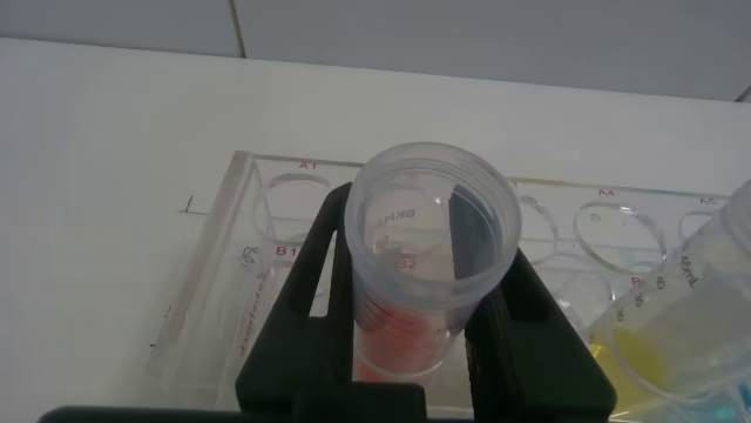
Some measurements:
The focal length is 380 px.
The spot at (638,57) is 30 mm above the work surface.
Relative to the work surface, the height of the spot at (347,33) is 27 mm.
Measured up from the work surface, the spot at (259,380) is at 97 mm.
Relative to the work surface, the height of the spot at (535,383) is 99 mm.
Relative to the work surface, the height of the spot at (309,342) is 94 mm.
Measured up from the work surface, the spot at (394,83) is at 0 mm.
